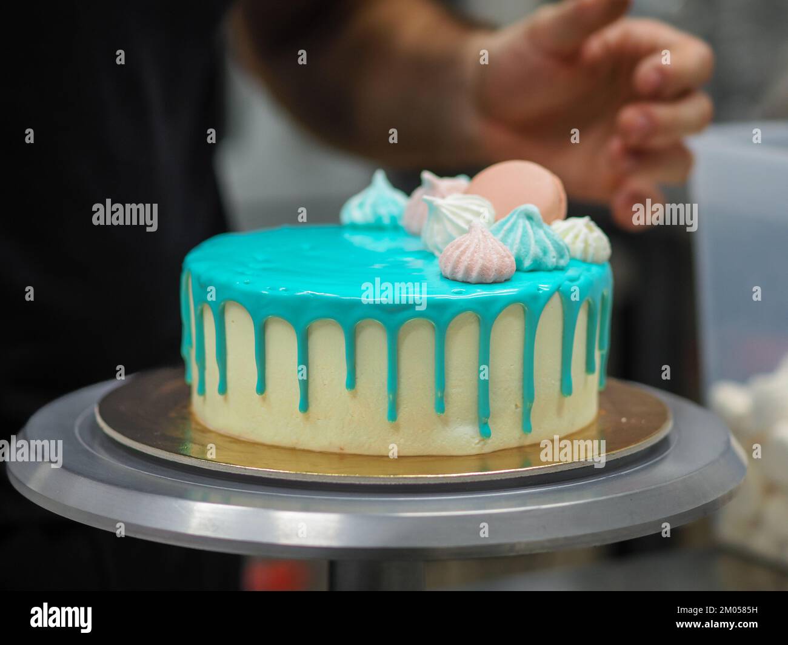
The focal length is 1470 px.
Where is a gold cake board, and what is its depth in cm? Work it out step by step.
Pixel: (190, 440)
Edge pixels: (99, 424), (659, 440)
Apparent size = √((659 - 99)² + (440 - 424)²) = 560 px
Real size ≈ 24.5 cm
Depth = focal length × real size / apparent size = 1470 × 24.5 / 560 = 64.3 cm
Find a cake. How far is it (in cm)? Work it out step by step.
Pixel: (404, 322)
Edge pixels: (183, 345), (609, 300)
Apparent size = √((609 - 183)² + (345 - 300)²) = 428 px
Real size ≈ 18.8 cm
Depth = focal length × real size / apparent size = 1470 × 18.8 / 428 = 64.6 cm
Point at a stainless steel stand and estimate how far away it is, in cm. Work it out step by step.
Pixel: (372, 508)
Edge pixels: (13, 481), (719, 503)
Apparent size = √((719 - 13)² + (503 - 481)²) = 706 px
Real size ≈ 28.2 cm
Depth = focal length × real size / apparent size = 1470 × 28.2 / 706 = 58.7 cm
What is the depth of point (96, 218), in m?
0.85
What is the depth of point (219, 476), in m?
0.61
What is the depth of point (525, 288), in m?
0.63
